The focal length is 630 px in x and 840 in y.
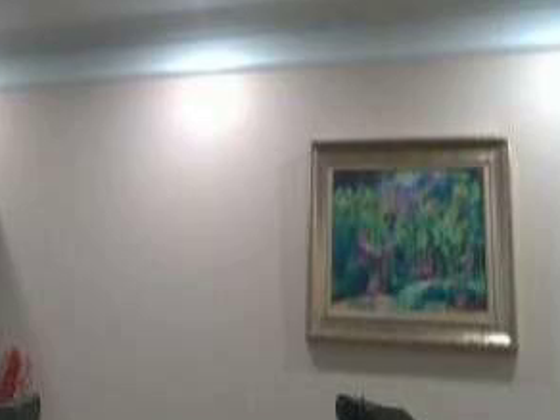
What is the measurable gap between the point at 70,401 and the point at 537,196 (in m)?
2.020

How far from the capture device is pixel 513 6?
278.4cm

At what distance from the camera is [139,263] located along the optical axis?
2.752 meters

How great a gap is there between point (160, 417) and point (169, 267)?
1.603ft

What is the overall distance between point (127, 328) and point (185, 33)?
3.514ft

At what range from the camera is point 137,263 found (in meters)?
2.754

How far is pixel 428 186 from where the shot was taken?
2.681 metres

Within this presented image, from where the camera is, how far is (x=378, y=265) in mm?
2640

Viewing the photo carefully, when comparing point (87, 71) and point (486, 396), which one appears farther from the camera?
point (87, 71)

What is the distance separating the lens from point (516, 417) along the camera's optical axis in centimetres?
247.0

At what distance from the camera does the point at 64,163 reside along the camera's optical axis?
290.0 cm

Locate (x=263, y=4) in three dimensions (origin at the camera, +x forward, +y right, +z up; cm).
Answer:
(285.8, -8.8, 69.9)

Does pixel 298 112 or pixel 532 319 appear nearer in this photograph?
pixel 532 319

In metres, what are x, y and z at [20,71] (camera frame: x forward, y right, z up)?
(3.040, -1.349, 0.542)

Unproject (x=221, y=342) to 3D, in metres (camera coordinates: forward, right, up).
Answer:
(2.639, -0.258, -0.420)

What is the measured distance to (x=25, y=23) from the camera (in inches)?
116.13

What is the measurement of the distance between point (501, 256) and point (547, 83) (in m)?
0.574

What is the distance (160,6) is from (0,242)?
115.5 cm

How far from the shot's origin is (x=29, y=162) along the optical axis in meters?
2.922

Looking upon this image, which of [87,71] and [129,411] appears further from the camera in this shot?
[87,71]

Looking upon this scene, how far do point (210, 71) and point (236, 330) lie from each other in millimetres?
924
